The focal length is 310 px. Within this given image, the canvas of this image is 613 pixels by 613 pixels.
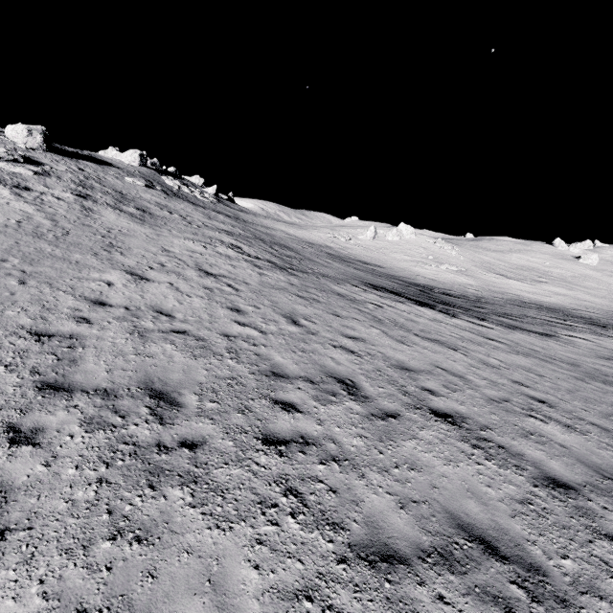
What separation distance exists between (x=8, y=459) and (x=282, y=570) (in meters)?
3.79

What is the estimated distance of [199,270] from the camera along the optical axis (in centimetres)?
1416

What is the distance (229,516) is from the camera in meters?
3.87

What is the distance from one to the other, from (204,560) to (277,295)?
10.5m

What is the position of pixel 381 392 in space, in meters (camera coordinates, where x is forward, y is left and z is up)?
(7.54, -1.85, -2.11)

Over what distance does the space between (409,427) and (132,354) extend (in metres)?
6.20

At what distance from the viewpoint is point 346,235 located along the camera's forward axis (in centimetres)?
4922

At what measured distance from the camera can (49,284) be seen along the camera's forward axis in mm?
9289

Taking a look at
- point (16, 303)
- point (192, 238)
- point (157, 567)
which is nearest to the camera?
point (157, 567)

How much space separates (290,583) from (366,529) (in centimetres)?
123

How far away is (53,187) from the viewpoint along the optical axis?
71.9ft

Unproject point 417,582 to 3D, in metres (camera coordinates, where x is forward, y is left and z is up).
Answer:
(3.57, -1.29, -3.22)

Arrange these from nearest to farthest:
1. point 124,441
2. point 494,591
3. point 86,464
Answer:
point 494,591 < point 86,464 < point 124,441

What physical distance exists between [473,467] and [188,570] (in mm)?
4928

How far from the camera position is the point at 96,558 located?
3.18 metres

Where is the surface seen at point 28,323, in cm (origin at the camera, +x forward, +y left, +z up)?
(717, 651, -39)

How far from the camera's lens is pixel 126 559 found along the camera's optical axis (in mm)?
3223

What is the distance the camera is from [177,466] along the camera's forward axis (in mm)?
4395

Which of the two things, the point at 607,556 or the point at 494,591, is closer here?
the point at 494,591

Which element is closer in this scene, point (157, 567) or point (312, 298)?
point (157, 567)

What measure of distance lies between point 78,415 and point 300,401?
152 inches

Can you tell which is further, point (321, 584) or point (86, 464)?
point (86, 464)

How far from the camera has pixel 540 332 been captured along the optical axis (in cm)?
1911
